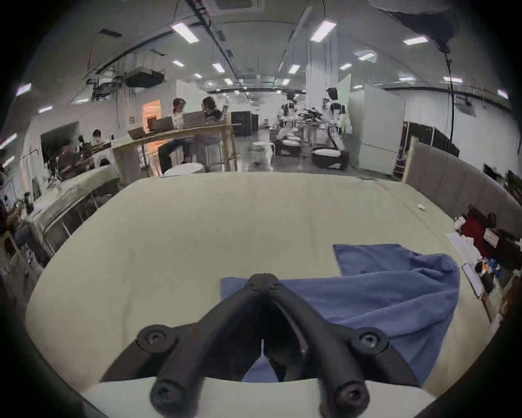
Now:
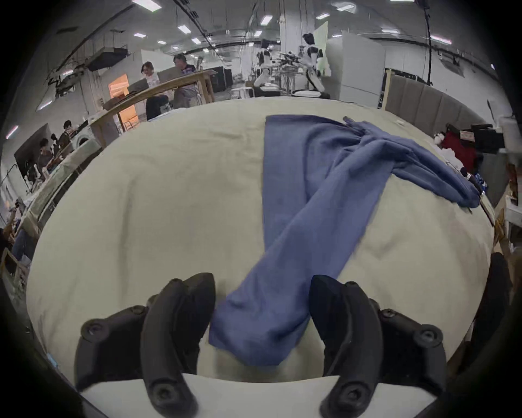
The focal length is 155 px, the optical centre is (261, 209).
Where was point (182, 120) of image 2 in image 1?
[186, 206]
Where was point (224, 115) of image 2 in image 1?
[228, 217]
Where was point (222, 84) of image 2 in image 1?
[248, 128]
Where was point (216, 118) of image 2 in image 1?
[219, 221]
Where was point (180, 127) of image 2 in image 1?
[180, 223]
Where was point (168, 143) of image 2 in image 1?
[162, 256]
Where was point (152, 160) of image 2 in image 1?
[144, 283]
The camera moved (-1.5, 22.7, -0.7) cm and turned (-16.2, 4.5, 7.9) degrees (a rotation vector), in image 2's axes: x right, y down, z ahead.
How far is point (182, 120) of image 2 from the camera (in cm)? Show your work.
Same point in image 1: (186, 206)
Lens distortion: too large to triangulate
Depth ~ 48.3 cm
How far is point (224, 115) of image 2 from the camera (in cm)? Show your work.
Same point in image 1: (228, 217)
Lens distortion: too large to triangulate
Depth ~ 45.1 cm
